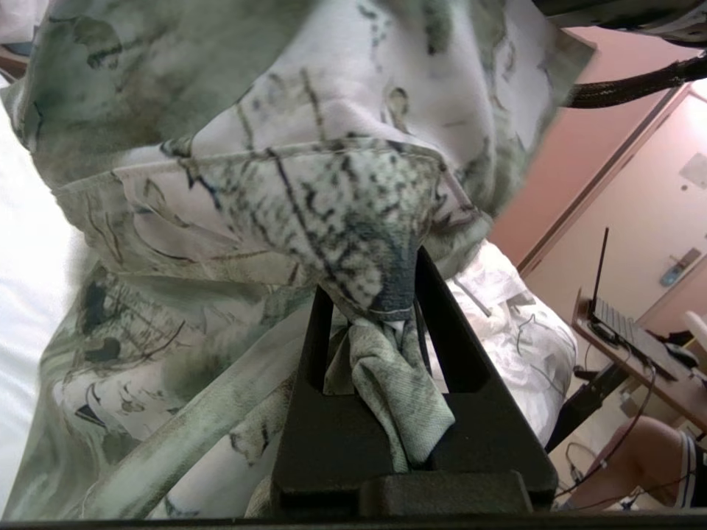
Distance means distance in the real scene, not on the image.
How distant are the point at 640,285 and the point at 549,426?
3.126 metres

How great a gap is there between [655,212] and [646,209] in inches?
2.35

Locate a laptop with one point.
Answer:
(629, 332)

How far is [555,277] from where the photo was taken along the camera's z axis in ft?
12.878

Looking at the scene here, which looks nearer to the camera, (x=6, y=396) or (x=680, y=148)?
(x=6, y=396)

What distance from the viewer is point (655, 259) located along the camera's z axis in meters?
3.618

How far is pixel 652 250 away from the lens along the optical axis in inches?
142.41

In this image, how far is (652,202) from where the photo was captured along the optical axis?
3.548 m

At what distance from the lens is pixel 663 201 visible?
351.7cm

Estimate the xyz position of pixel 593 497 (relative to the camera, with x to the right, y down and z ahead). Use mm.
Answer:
(729, 711, 1467)

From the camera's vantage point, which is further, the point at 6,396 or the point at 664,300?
the point at 664,300

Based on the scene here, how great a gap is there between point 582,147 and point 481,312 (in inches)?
66.03

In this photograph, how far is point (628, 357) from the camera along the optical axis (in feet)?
3.551

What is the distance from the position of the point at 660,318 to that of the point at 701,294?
30.5 cm

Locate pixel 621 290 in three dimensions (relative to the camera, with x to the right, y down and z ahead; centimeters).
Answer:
(206.2, 19.8, 376.2)

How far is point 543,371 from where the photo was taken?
1211 mm

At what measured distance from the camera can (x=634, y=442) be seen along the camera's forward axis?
4.588 feet

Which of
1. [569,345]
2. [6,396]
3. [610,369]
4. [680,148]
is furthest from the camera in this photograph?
[680,148]
